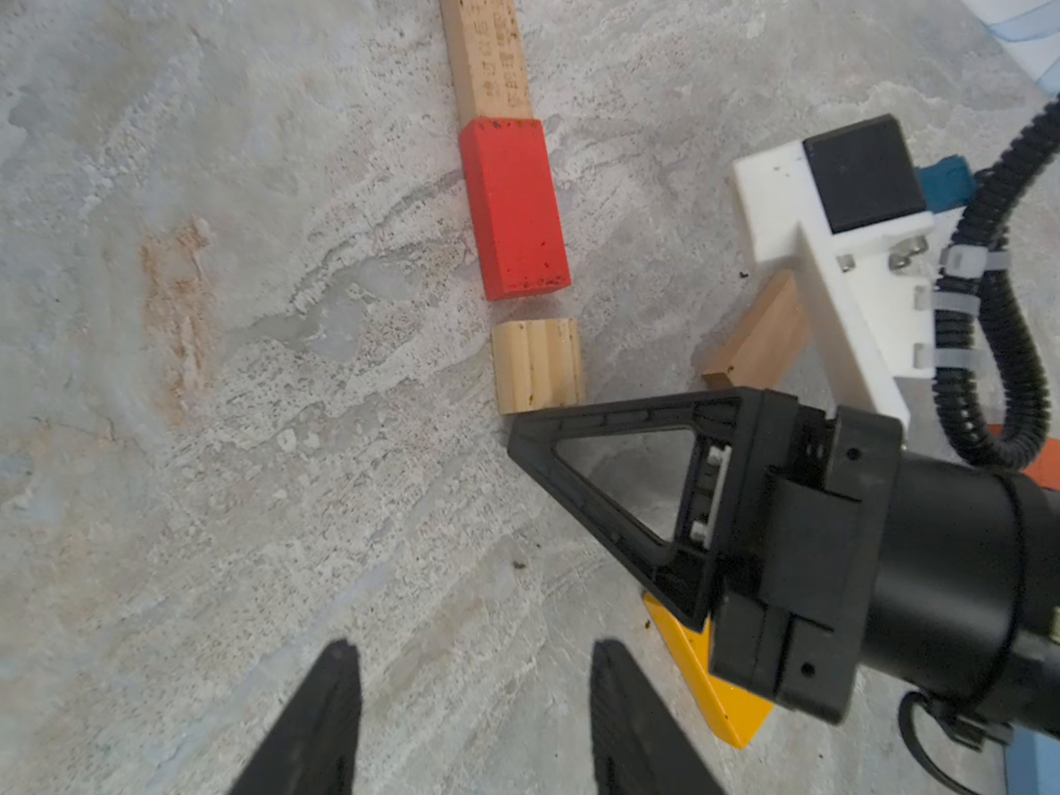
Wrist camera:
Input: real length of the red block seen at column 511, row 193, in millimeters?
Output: It's 60 mm long.
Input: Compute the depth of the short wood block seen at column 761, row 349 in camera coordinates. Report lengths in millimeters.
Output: Maybe 255 mm.
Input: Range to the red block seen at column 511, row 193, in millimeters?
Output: Looks like 211 mm.
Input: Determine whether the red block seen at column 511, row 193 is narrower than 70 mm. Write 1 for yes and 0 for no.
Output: 1
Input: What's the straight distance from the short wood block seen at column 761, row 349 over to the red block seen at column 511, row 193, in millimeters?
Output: Estimated: 129 mm.
